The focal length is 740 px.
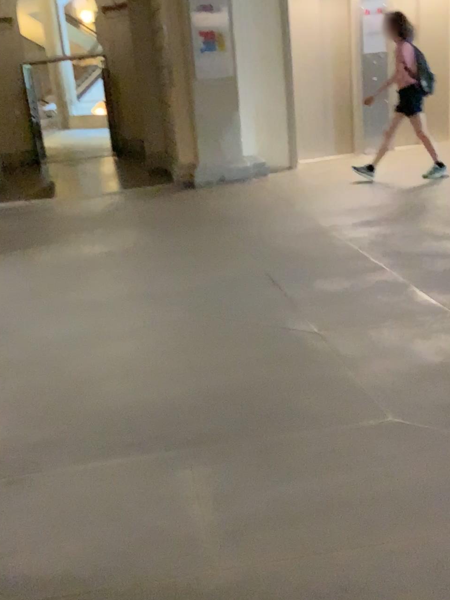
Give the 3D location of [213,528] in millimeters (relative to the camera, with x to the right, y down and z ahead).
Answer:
(-37, 713, 2301)

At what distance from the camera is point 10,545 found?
2.29 m

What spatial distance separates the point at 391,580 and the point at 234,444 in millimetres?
939

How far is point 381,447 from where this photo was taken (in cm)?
267

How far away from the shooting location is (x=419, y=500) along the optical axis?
2338 mm

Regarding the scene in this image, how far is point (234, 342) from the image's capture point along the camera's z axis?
150 inches

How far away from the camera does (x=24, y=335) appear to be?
4.21 m

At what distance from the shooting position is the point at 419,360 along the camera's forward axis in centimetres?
338

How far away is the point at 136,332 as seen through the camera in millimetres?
4109

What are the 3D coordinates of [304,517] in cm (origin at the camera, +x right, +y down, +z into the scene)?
(25, 68, 231)

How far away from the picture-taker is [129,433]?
9.74ft

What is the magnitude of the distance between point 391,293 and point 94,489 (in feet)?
7.74

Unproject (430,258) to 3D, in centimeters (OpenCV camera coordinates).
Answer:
(134, -27, 492)

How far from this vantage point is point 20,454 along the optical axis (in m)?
2.86
